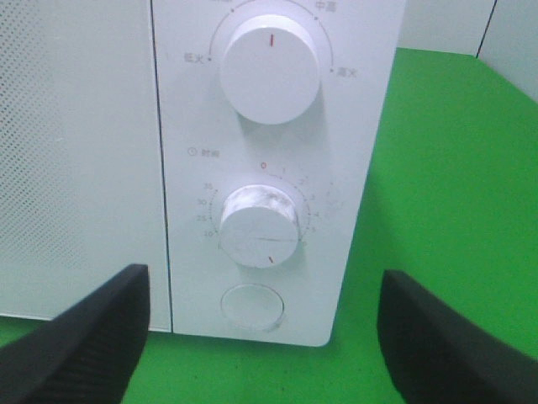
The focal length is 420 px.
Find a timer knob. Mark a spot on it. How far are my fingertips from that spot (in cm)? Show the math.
Where the fingertips would meet: at (269, 295), depth ≈ 12.0 cm
Timer knob: at (261, 225), depth ≈ 18.8 cm
Forward = object depth − fingertip depth = 18.8 − 12.0 = 6.8 cm
Right of the fingertips ≈ -0.4 cm
Down from the fingertips ≈ -1.4 cm
Straight-line distance = √(forward² + right² + down²) = √(6.8² + (-0.4)² + (-1.4)²) = 7.0 cm
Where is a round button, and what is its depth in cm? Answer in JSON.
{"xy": [249, 305], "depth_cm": 23.8}
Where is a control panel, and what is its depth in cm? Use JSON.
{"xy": [278, 152], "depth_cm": 18.6}
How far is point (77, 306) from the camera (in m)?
0.084
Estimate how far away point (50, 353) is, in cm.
6.8
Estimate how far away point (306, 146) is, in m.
0.184
